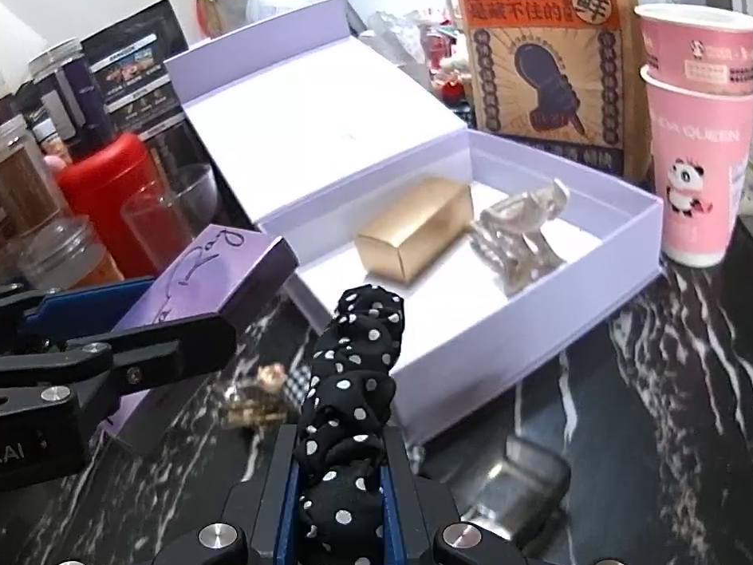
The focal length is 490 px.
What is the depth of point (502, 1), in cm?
33.4
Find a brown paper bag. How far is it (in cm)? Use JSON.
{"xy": [555, 37], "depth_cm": 32.6}
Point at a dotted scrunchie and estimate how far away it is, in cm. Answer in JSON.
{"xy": [356, 354], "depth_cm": 13.4}
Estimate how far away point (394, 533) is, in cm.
8.0
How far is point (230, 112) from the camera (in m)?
0.477
